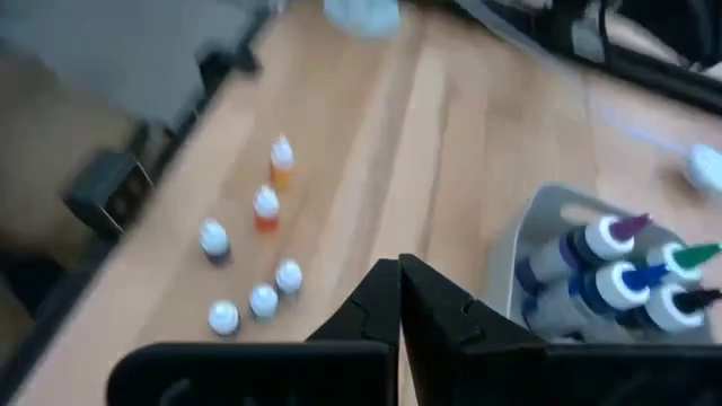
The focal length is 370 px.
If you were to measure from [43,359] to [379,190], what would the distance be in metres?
0.267

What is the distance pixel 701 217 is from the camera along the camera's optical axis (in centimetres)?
42.4

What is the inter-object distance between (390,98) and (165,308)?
0.298 meters

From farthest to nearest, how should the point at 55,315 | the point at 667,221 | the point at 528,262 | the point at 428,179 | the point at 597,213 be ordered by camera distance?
the point at 667,221
the point at 428,179
the point at 528,262
the point at 597,213
the point at 55,315

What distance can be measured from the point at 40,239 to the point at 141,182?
78 millimetres

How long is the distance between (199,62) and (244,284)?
241mm

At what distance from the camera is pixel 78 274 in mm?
251

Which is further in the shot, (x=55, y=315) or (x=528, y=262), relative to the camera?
(x=528, y=262)

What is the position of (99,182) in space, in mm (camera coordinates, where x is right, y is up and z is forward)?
(-168, 15, 233)

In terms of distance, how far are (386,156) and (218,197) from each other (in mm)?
162

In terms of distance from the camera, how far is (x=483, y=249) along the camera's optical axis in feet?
1.099

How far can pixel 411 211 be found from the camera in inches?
13.35

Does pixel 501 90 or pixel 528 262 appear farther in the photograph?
pixel 501 90

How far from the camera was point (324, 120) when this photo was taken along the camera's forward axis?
37.2 cm

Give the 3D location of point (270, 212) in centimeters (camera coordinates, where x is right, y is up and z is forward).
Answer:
(-7.0, -0.6, 27.7)

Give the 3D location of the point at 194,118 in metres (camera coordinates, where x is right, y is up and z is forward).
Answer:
(-0.155, 0.080, 0.337)

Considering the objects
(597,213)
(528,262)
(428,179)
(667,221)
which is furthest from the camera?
(667,221)

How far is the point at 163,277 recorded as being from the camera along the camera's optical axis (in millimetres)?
262

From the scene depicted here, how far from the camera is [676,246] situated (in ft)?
0.823

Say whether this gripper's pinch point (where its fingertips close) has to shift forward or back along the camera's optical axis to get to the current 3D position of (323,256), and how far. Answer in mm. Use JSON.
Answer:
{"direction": "forward", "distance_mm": 188}

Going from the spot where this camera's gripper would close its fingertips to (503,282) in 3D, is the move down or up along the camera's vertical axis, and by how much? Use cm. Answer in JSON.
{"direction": "down", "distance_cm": 3.9}

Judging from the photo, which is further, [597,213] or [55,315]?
[597,213]

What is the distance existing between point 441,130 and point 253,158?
0.203 meters

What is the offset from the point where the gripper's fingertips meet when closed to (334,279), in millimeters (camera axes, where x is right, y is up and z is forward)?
(-33, -40, 181)

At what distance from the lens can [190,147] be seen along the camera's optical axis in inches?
12.64

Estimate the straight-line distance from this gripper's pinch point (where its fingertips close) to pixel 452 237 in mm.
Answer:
237

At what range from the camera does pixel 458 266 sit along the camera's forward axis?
1.050 ft
